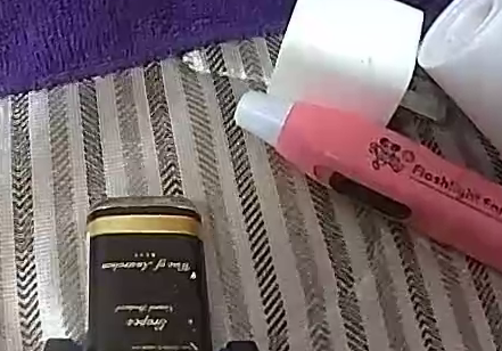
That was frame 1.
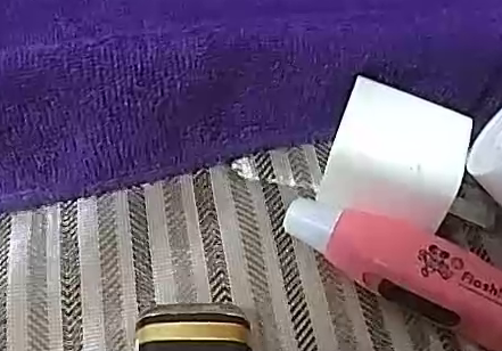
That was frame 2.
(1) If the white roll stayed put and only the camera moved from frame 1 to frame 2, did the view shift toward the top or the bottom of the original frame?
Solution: the top
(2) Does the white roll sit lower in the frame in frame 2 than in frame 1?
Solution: yes
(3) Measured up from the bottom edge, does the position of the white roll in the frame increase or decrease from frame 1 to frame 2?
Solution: decrease
